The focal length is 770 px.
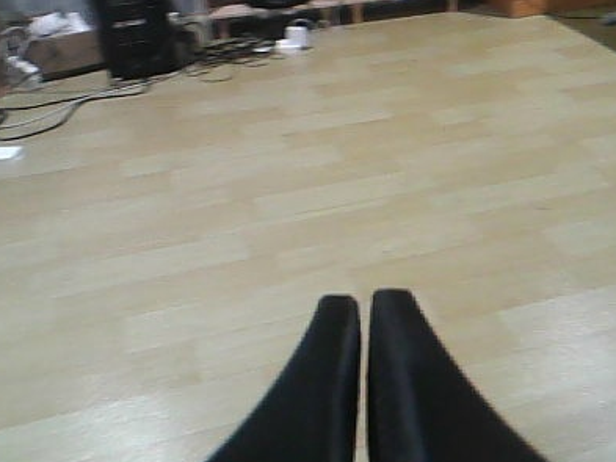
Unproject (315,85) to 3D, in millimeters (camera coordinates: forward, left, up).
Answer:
(2717, -28, 515)

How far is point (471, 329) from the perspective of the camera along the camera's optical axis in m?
1.535

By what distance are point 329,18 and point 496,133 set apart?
1.285 metres

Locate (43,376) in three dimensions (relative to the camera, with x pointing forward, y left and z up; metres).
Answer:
(1.536, 0.490, -0.267)

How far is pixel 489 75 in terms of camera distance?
2687 mm

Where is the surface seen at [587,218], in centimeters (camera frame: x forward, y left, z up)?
(184.5, -67.5, 2.9)

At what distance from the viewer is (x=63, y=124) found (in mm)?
2567

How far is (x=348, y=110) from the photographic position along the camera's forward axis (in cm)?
251.4

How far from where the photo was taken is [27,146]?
2436mm

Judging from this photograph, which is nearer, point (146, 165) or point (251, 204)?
point (251, 204)

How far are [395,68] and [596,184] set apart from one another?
106.0cm

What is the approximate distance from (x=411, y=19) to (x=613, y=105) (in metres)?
1.186

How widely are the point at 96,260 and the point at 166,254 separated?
0.160 m

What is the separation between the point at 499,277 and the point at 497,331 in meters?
0.180

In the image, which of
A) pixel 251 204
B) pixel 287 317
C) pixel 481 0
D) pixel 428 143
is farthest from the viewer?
pixel 481 0

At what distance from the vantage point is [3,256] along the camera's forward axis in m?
1.910

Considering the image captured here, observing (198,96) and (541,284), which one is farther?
(198,96)

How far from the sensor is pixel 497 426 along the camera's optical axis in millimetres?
80

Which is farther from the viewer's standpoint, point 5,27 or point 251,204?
point 5,27

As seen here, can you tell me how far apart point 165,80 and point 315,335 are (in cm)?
286.6

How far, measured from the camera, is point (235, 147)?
2.321 m

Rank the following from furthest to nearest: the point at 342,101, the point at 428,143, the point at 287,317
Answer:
the point at 342,101 → the point at 428,143 → the point at 287,317

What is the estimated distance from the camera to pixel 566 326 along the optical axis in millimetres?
1519
